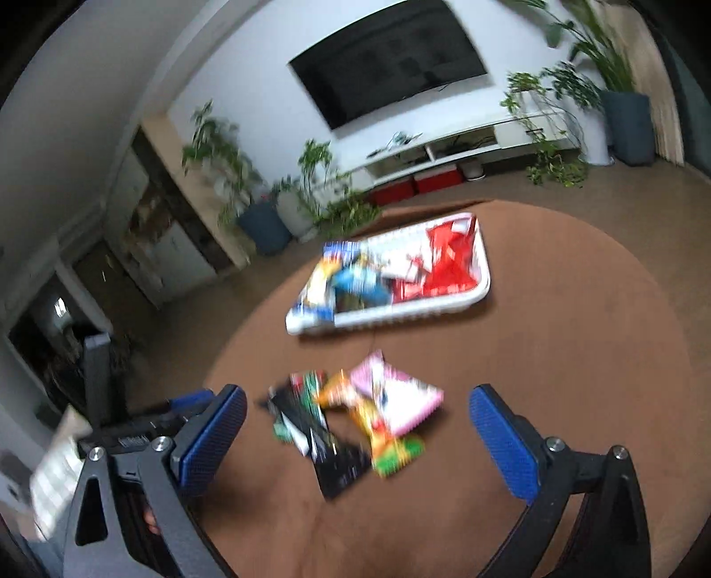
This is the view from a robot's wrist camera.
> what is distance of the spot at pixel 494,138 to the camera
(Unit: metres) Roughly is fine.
1.41m.
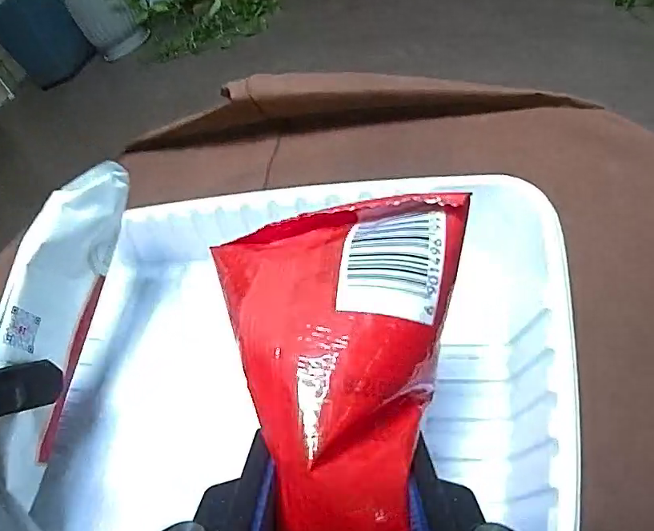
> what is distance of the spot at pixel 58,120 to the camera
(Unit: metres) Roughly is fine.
1.69m.
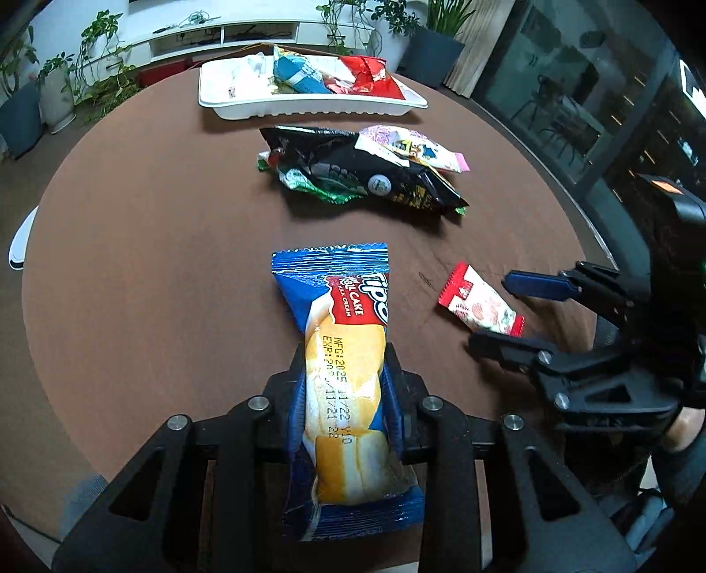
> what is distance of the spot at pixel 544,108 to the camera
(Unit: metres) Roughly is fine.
1.57m.
